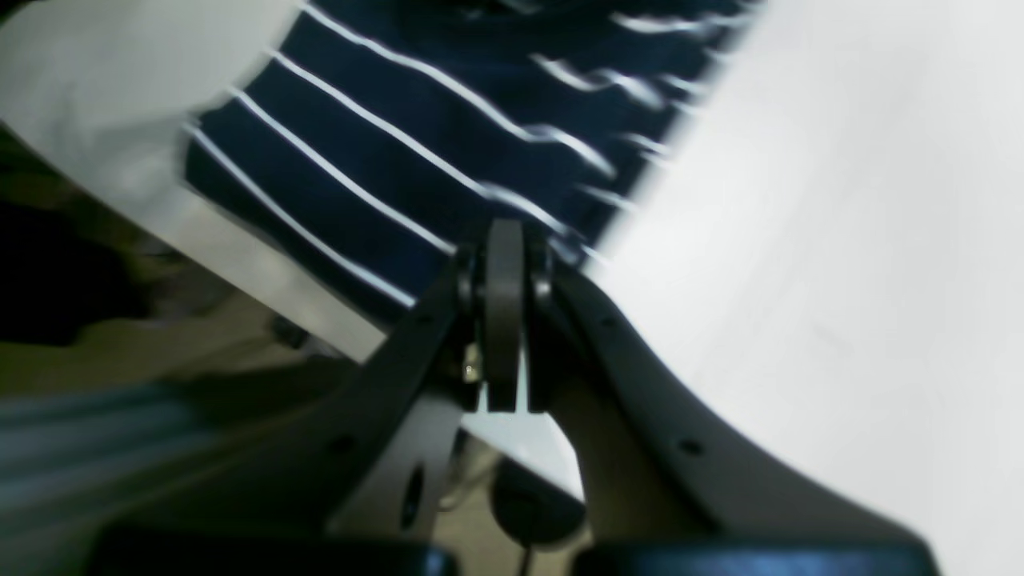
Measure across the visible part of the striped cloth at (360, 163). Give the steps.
True size ≈ 25.4 cm
Endpoints: (186, 163), (648, 163)
Apparent size = 648 - 186 = 462 px
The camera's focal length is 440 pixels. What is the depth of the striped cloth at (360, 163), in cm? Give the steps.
Depth = focal length × true size / apparent size = 440 × 25.4 / 462 = 24.2 cm
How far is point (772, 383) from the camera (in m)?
0.204
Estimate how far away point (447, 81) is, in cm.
22.9
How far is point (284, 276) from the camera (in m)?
0.242
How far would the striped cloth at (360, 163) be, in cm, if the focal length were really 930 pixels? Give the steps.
Depth = focal length × true size / apparent size = 930 × 25.4 / 462 = 51.1 cm
